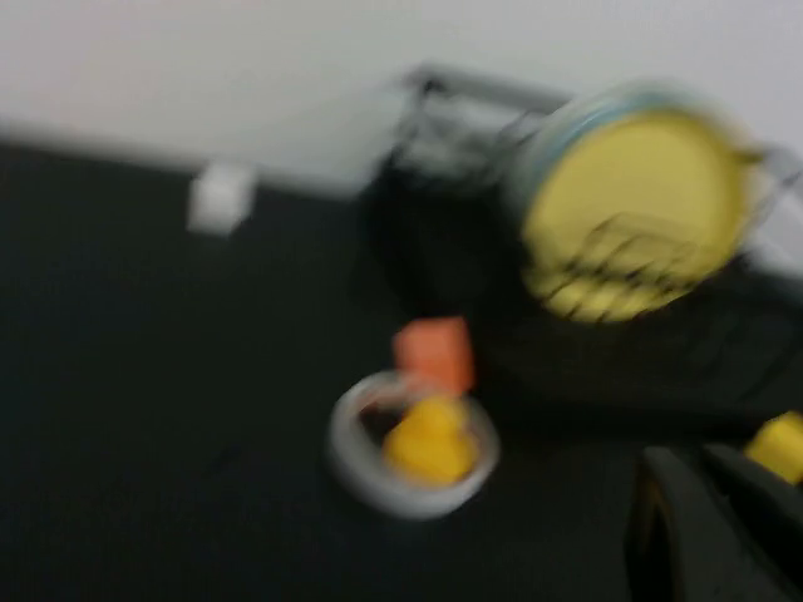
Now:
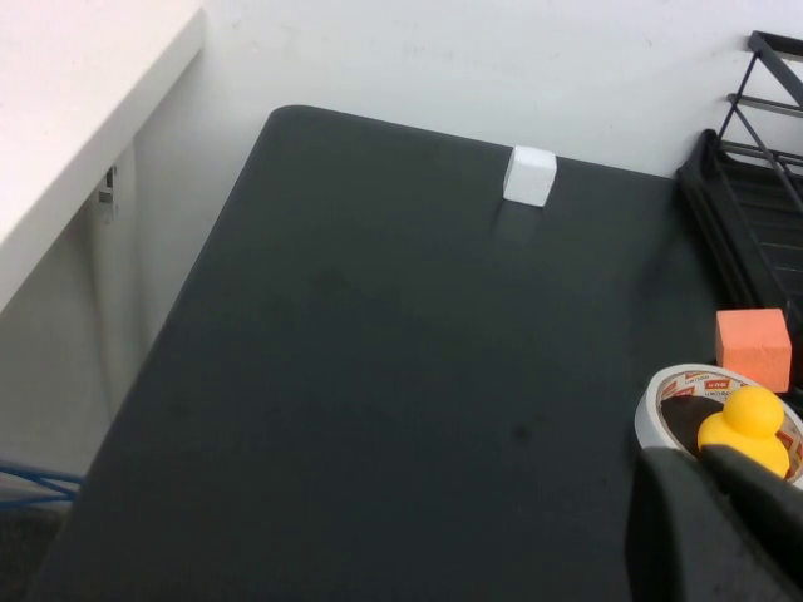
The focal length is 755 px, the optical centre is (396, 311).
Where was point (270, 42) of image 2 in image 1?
out of view
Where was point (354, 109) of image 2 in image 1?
[31, 131]
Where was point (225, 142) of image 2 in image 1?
out of view
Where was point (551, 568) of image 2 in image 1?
out of view
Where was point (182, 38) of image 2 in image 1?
out of view
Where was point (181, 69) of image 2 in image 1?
out of view
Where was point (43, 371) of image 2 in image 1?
out of view
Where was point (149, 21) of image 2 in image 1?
out of view
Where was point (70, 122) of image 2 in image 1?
out of view
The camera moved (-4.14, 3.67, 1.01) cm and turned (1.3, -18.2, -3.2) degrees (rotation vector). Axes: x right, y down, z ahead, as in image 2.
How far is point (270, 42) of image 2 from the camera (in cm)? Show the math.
In image 1: out of view, so can't triangulate
Estimated depth ≈ 64.8 cm
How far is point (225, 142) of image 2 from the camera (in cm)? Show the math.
In image 1: out of view, so can't triangulate
Estimated depth ≈ 70.9 cm
